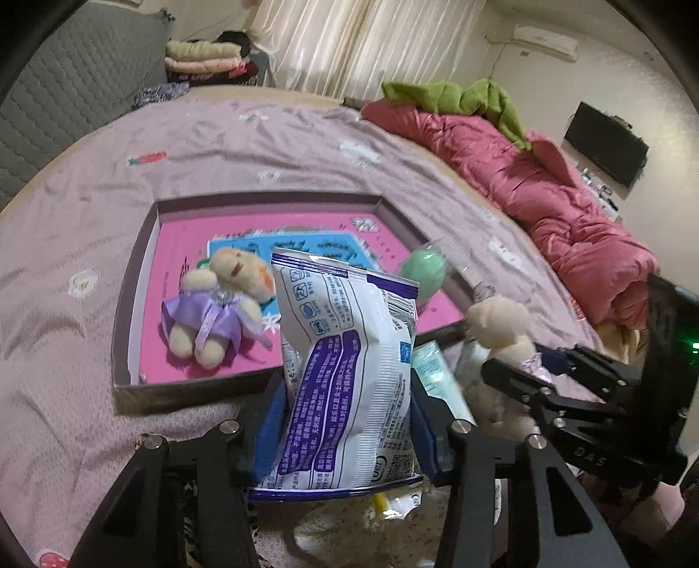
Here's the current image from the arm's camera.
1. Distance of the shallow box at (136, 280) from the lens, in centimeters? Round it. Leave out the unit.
17
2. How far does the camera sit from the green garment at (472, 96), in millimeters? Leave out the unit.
743
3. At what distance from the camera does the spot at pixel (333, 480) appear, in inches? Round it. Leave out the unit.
3
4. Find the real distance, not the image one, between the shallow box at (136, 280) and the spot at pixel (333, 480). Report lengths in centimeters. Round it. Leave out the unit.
21
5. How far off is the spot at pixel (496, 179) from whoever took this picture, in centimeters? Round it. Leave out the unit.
69
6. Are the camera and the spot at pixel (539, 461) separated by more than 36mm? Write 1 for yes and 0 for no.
1
